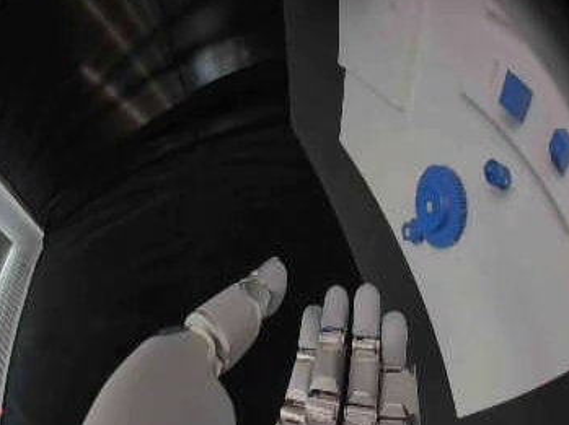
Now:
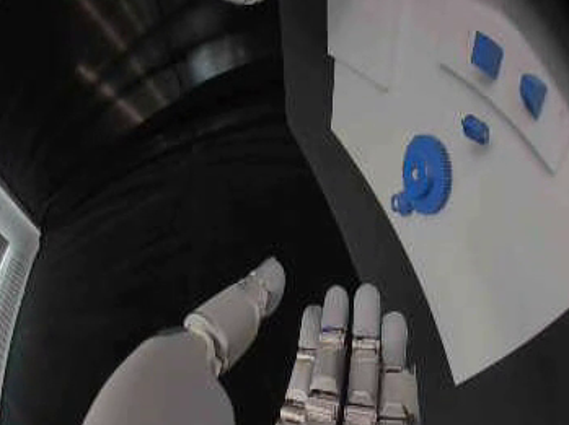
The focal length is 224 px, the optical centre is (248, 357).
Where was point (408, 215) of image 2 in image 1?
[419, 245]
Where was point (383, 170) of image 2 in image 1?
[395, 195]
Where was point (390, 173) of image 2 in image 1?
[402, 200]
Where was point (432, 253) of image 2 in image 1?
[442, 285]
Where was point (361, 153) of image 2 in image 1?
[371, 172]
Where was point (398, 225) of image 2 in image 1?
[408, 251]
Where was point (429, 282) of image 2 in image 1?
[437, 313]
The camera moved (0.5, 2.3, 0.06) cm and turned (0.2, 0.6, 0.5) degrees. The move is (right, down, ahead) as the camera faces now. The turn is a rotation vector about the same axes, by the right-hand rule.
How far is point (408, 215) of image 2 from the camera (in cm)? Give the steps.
Match in image 1: (419, 245)
Lens distortion: too large to triangulate
Estimated depth ≈ 17.2 cm
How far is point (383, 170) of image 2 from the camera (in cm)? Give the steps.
Match in image 1: (395, 195)
Lens distortion: too large to triangulate
Estimated depth ≈ 18.8 cm
